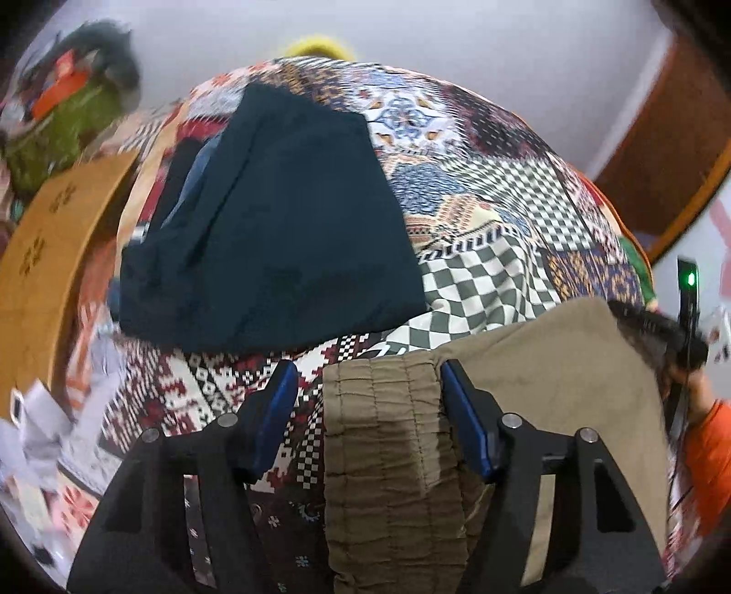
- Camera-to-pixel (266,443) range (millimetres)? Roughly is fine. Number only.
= 70
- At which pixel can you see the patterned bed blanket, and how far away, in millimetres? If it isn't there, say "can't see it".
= (494,274), 205 mm
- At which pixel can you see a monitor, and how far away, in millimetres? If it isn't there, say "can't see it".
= can't see it
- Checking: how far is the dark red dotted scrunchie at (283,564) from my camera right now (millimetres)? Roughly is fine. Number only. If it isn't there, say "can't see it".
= can't see it
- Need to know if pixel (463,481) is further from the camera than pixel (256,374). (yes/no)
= No
